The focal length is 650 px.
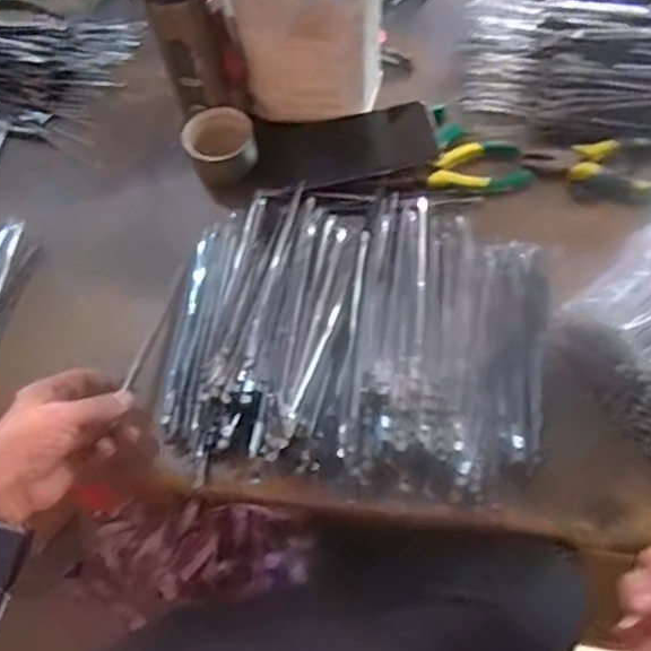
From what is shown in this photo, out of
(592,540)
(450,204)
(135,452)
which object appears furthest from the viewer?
(450,204)

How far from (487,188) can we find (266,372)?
27.9 centimetres

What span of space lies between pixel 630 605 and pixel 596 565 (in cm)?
8.1

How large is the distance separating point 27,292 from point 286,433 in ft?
0.948

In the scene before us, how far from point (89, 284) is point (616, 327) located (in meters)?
0.464

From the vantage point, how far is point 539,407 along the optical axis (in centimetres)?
49.7

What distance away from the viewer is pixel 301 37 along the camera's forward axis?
550 millimetres

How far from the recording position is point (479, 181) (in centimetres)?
60.1

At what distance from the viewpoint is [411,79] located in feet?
2.219

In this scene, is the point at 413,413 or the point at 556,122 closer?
the point at 413,413

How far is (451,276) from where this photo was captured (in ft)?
1.769

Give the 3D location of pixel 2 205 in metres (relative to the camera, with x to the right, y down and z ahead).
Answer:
(-0.312, -0.117, 0.632)

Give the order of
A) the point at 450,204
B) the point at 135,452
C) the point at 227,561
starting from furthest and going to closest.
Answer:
1. the point at 227,561
2. the point at 450,204
3. the point at 135,452

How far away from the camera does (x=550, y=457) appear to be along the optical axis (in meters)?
0.486

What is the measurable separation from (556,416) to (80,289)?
43.9 cm

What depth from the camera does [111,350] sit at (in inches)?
25.32

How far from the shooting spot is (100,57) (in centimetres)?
69.3

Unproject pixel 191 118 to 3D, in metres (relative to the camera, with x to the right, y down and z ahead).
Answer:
(-0.126, -0.196, 0.610)

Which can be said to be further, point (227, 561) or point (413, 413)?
point (227, 561)

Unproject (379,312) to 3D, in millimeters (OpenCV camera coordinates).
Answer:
(44, -11, 520)

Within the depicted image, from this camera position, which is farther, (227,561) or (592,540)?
(227,561)

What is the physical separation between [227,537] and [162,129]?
59.6 centimetres

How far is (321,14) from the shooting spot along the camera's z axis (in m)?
0.528
